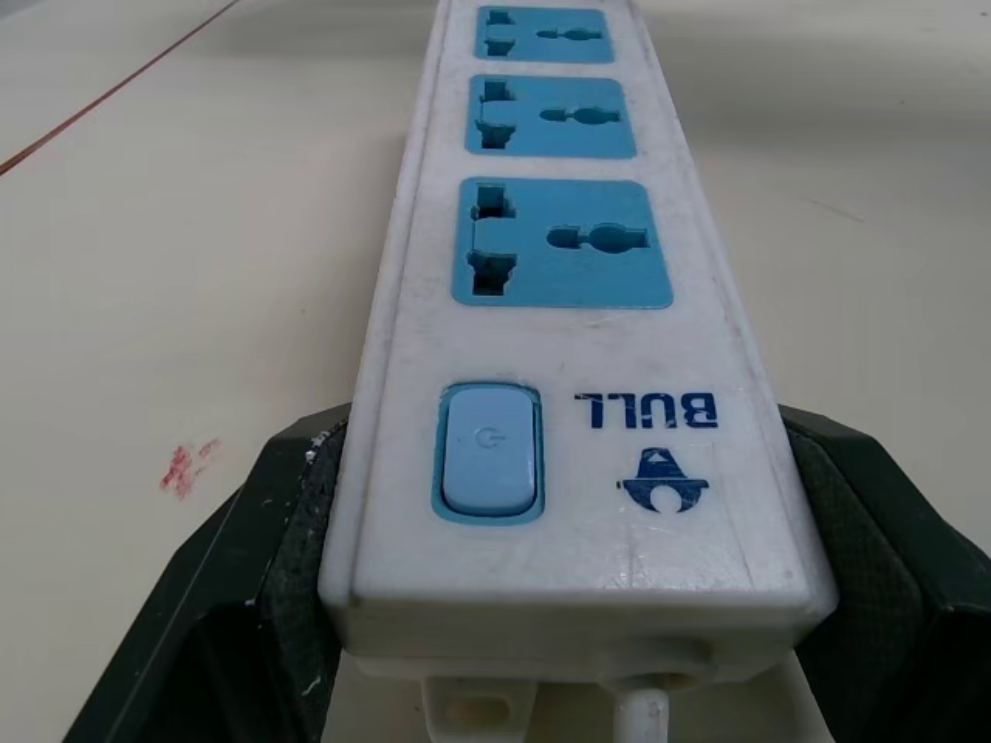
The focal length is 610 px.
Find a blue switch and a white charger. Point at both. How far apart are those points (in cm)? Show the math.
Blue switch: at (490, 448), depth: about 7.2 cm
White charger: at (569, 503), depth: about 6.9 cm
Difference across the image: about 1.1 cm
Depth difference = 7.2 - 6.9 = 0.3 cm
Straight-line distance = sqrt(difference across the image^2 + depth difference^2) = sqrt(1.1^2 + 0.3^2) = 1.1 cm
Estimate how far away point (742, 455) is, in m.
0.07
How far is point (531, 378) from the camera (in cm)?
7.9
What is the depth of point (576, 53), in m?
0.14
